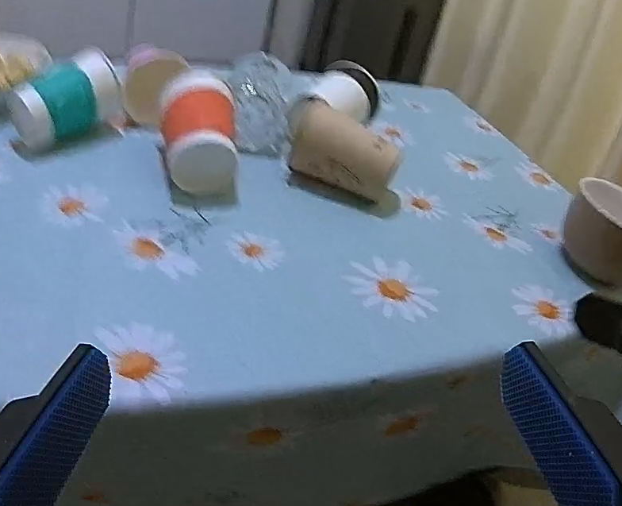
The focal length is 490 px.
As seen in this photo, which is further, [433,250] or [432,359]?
[433,250]

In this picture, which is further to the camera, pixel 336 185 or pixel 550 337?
pixel 336 185

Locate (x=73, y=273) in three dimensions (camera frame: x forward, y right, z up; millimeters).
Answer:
(289, -152, -15)

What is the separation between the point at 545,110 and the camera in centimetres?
112.8

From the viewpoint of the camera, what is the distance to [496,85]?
1239 millimetres

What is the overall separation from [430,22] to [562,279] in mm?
1143

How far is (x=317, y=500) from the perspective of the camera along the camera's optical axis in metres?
0.388

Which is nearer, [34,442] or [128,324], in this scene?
[34,442]

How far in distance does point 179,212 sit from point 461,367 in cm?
23.2

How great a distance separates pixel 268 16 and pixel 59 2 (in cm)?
76.2

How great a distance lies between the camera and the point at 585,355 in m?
0.373

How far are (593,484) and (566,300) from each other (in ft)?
1.161

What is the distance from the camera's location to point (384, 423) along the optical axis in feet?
1.048

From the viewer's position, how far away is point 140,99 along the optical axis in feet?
1.432

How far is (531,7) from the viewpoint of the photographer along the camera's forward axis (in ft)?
3.530

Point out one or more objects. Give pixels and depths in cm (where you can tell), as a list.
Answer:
- dark lid (371, 90): 50.1 cm
- clear glass (263, 103)
- orange-banded cup (197, 127): 36.1 cm
- daisy-print table (148, 318): 27.8 cm
- brown paper cup (343, 152): 40.3 cm
- teal-banded cup (65, 99): 37.1 cm

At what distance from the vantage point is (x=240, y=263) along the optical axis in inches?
13.23

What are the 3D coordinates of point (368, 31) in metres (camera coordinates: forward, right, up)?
(1.277, 0.164, 0.621)
